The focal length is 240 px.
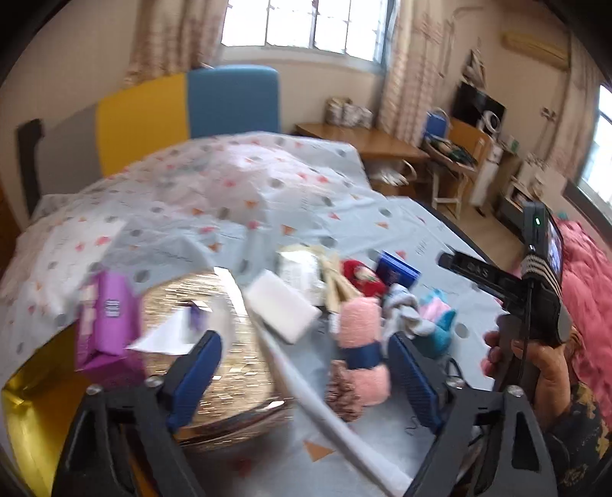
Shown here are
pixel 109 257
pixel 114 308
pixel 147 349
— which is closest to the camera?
pixel 147 349

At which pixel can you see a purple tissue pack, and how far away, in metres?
(107, 317), 0.148 metres

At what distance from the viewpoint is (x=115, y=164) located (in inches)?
24.21

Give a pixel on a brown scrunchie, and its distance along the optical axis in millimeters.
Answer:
(344, 390), 226 millimeters

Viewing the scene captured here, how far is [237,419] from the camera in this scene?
146 millimetres

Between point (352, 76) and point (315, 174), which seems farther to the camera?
point (352, 76)

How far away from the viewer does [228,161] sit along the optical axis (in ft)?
1.851

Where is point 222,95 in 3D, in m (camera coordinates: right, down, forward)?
(-0.309, -0.653, 0.679)

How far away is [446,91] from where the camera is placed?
1255mm

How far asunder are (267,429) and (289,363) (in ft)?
0.272

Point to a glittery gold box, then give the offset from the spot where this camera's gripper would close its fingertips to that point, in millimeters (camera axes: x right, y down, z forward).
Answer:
(245, 367), offset (-47, 47, 43)

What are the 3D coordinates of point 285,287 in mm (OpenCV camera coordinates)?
(-25, 28, 324)

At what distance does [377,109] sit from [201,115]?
114.8cm

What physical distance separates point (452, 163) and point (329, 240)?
4.549 ft

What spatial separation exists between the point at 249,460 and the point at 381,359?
19.2 cm

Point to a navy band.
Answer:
(363, 357)

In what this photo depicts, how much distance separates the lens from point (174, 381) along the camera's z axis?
0.071 m

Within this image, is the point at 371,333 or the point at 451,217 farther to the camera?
the point at 451,217

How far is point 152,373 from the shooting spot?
15.5cm

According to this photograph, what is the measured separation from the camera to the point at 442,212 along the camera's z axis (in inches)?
64.77

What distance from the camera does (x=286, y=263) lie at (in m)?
0.363

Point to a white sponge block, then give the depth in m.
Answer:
(281,306), 0.311 m
